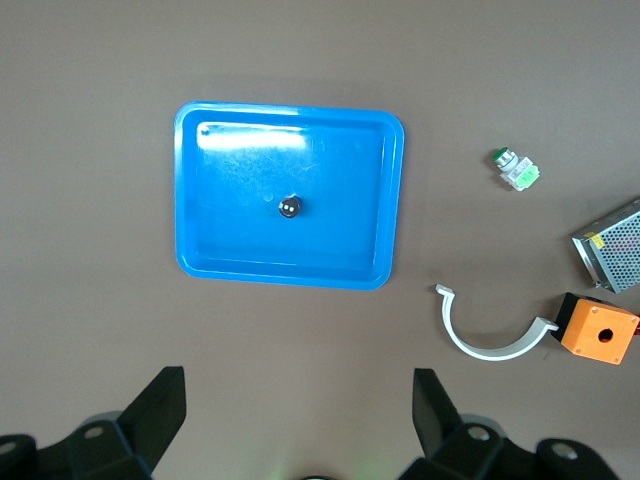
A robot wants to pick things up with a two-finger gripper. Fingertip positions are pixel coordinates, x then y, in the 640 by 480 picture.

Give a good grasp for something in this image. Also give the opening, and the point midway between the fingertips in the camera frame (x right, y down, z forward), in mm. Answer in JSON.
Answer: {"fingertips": [[495, 182], [525, 152]], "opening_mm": 59, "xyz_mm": [276, -113, 569]}

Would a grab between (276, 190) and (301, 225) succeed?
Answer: Yes

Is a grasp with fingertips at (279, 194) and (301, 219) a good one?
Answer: Yes

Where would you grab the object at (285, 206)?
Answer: [[280, 193], [302, 218]]

